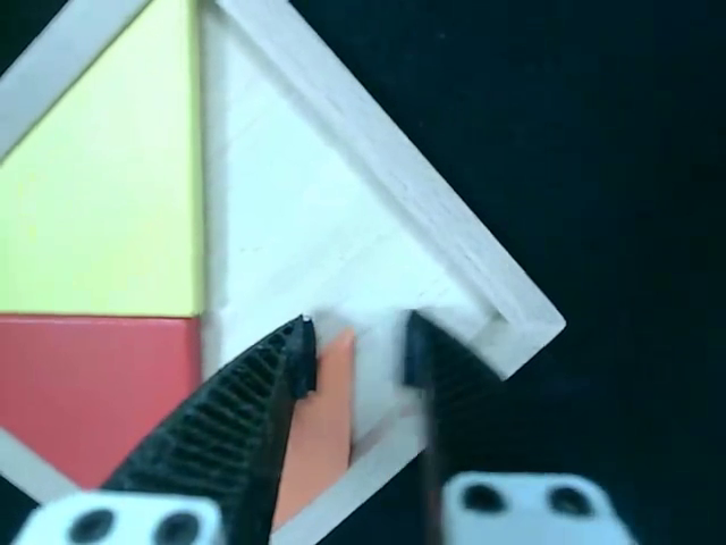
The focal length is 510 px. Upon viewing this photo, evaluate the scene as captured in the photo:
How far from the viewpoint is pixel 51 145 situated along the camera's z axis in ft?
0.376

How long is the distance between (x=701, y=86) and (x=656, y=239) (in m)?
0.037

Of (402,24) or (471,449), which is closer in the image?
(471,449)

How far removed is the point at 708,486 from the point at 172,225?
16.4cm

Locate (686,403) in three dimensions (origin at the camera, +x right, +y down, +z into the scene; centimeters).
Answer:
(9.0, 3.8, 14.1)

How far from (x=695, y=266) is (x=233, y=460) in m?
0.121

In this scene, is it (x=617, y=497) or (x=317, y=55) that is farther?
(x=617, y=497)

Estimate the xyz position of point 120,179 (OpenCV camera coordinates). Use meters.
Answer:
(-0.053, -0.019, 0.117)

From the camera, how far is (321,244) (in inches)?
4.99

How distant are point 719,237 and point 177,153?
0.439ft

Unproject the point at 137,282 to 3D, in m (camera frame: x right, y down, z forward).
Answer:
(-0.052, 0.004, 0.123)

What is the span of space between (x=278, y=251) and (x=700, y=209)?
105 mm

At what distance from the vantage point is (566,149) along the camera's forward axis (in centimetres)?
12.3

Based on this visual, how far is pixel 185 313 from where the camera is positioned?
125 mm

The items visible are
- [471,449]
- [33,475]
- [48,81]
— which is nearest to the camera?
[471,449]

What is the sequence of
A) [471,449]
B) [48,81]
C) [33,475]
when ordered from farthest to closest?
1. [33,475]
2. [48,81]
3. [471,449]

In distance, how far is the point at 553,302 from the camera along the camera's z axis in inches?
5.19

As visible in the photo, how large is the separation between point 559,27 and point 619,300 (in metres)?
0.068

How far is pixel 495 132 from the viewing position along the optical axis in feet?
0.397

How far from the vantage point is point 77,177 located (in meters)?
0.117

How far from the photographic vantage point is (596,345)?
0.445 ft

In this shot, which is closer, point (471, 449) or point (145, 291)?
point (471, 449)

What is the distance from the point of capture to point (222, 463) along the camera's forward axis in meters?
0.085
